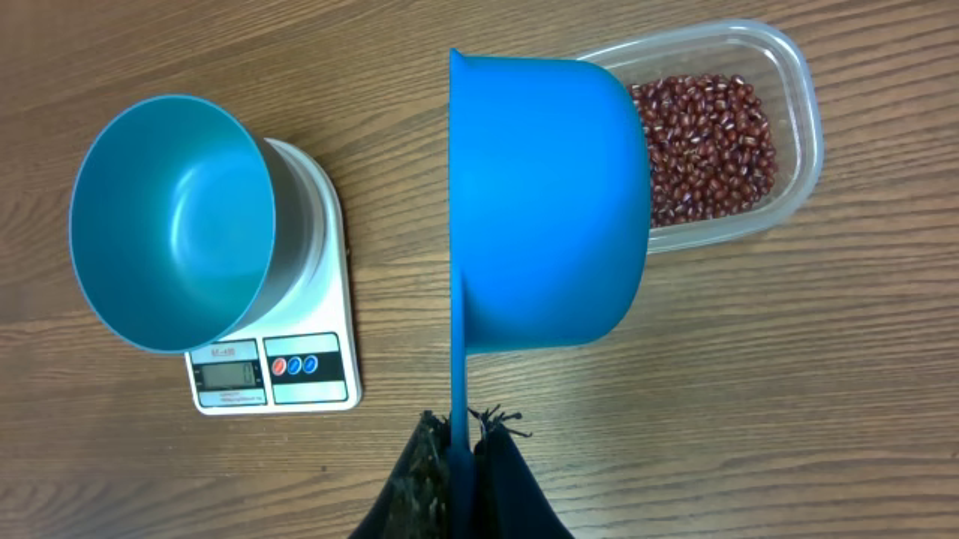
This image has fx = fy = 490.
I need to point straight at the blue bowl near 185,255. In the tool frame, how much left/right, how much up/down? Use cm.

23 centimeters left, 8 centimeters down

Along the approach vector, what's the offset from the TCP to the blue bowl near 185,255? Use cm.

28 centimeters

